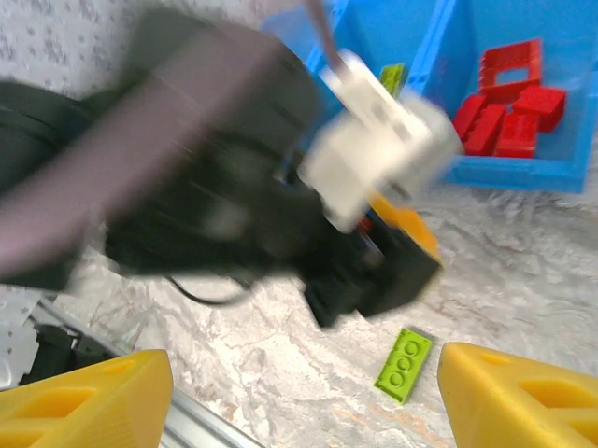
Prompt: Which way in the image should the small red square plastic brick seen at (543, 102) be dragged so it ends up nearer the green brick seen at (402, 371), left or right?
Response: Left

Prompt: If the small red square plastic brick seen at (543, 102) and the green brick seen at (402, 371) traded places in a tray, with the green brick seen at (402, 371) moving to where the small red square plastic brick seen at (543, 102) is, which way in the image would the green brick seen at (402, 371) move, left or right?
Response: Right

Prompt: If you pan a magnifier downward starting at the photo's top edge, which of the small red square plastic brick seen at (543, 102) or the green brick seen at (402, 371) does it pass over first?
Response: The small red square plastic brick

